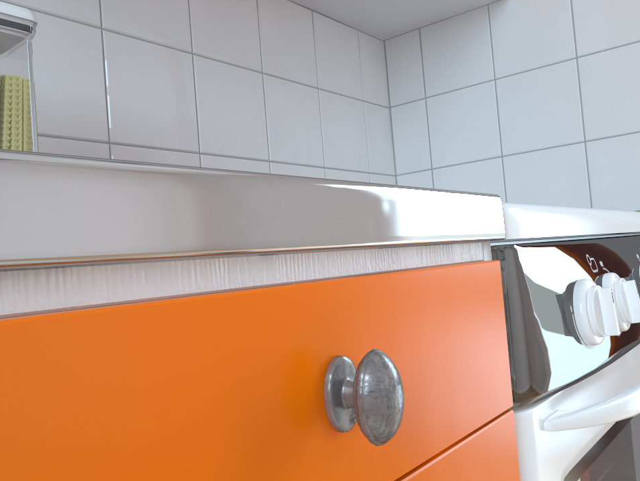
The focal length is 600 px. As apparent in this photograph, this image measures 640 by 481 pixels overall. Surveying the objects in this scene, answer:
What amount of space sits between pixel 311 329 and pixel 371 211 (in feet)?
0.25

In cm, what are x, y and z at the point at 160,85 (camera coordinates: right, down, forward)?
(-28, -27, 104)

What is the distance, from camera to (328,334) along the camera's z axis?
10.6 inches

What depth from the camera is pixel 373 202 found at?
0.31 meters

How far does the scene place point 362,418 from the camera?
0.25 m

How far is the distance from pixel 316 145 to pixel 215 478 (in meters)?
1.20

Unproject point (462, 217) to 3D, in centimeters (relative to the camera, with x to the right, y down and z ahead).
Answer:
(9, -1, 39)

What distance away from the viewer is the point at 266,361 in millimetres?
237

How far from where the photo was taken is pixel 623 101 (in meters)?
1.28

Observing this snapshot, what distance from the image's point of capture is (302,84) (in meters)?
1.36

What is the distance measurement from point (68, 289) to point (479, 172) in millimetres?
1392

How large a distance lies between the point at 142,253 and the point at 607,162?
1.31 meters

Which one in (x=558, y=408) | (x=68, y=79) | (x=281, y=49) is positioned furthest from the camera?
(x=281, y=49)

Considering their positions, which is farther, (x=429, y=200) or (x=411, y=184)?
(x=411, y=184)

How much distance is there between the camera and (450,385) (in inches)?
14.0

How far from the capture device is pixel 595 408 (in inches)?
19.4

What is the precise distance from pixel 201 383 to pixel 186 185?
0.23ft

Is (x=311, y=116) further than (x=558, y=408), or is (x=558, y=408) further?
(x=311, y=116)

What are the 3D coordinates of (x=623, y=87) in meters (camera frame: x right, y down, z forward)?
(0.64, -0.32, 1.28)

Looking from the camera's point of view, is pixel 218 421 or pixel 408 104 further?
pixel 408 104

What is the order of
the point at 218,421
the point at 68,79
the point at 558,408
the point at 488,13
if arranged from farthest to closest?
the point at 488,13 > the point at 68,79 > the point at 558,408 > the point at 218,421

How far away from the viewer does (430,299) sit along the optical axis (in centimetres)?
34

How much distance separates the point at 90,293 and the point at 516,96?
139 centimetres
